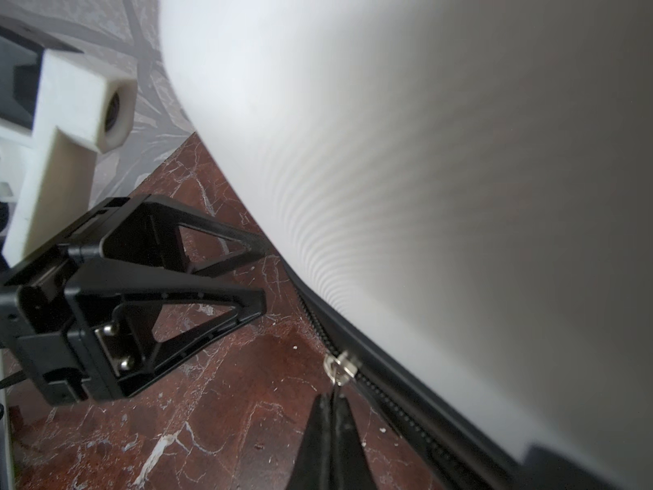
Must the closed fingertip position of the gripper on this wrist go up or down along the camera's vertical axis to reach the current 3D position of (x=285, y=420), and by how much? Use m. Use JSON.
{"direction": "down", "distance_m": 0.067}

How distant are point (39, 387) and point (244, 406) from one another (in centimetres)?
12.6

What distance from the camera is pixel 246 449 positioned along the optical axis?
0.645 feet

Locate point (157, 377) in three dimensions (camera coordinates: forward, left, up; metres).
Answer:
(0.137, 0.084, -0.062)

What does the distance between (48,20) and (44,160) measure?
1.620 feet

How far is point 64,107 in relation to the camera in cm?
10.7

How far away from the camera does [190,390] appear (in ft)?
0.779

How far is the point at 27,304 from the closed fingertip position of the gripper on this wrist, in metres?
0.119

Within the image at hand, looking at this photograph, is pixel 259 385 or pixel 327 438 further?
pixel 259 385

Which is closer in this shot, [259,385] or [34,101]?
[34,101]

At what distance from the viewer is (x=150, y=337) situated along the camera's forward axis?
14.5 cm

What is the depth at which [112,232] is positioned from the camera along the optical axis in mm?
140

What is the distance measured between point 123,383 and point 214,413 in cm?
11.0

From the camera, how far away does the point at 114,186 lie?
20.43 inches

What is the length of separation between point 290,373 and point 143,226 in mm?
142

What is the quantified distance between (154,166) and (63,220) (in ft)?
1.605

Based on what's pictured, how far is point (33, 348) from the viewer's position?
0.369 ft

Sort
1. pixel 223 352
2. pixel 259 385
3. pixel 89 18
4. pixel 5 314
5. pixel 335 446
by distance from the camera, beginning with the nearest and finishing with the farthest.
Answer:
pixel 335 446, pixel 5 314, pixel 259 385, pixel 223 352, pixel 89 18

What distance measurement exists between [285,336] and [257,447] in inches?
2.93

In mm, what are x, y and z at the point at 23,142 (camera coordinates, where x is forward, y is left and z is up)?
(108, 119, 38)

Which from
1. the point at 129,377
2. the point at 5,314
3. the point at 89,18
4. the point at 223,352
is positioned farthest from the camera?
the point at 89,18

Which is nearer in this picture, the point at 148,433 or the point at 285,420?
the point at 285,420

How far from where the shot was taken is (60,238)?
0.134m

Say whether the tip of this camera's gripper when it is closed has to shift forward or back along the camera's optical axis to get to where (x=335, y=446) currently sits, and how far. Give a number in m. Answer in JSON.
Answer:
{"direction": "back", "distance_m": 0.026}

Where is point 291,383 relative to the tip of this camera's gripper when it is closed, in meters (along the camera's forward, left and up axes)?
(0.116, 0.026, -0.048)

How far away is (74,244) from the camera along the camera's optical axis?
12.9cm

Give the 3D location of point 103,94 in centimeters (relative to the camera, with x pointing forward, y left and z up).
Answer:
(10.8, 8.7, 5.5)
